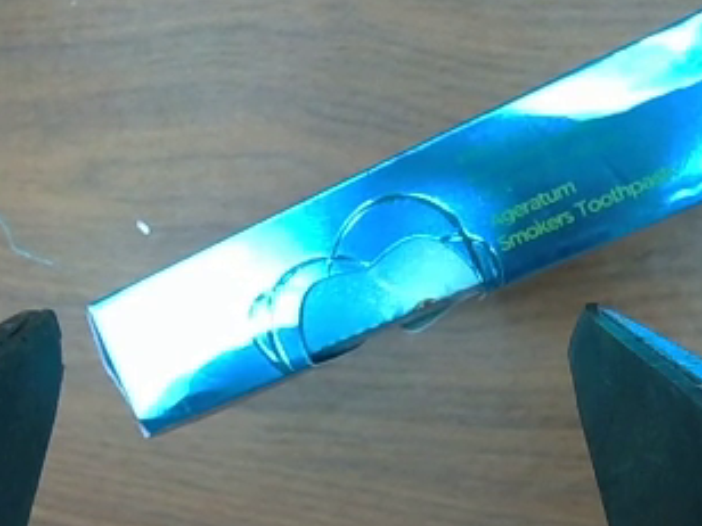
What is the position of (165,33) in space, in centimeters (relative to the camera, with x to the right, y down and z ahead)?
(-5.9, -7.3, 28.1)

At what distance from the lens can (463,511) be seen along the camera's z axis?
0.28 m

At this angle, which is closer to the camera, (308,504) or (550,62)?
(550,62)

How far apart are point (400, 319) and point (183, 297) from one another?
58 millimetres

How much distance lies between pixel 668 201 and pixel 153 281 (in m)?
0.13

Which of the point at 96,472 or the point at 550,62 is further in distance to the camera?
the point at 96,472

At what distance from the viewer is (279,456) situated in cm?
29.0

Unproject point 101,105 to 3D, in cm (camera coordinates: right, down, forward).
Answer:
(-8.2, -5.2, 29.0)

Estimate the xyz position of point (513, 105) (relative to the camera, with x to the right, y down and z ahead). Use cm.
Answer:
(3.8, -3.7, 20.9)

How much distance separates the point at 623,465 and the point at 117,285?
0.21m

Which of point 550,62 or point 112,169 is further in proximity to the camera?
point 112,169

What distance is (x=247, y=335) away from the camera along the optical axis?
0.770 feet

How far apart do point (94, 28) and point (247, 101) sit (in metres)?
0.06

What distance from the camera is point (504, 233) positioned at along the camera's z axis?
0.21 m

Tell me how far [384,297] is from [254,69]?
9.3 cm

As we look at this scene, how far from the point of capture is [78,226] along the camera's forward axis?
29.8cm

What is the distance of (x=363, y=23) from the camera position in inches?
10.36

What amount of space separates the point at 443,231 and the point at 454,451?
0.09 meters

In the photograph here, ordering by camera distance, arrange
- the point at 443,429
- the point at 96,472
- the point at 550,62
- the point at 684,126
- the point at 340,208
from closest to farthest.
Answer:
the point at 684,126 → the point at 340,208 → the point at 550,62 → the point at 443,429 → the point at 96,472

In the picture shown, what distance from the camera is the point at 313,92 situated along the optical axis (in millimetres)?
270

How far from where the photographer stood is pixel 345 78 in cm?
26.7

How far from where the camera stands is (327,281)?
8.96 inches

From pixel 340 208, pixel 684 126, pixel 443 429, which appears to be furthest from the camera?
pixel 443 429
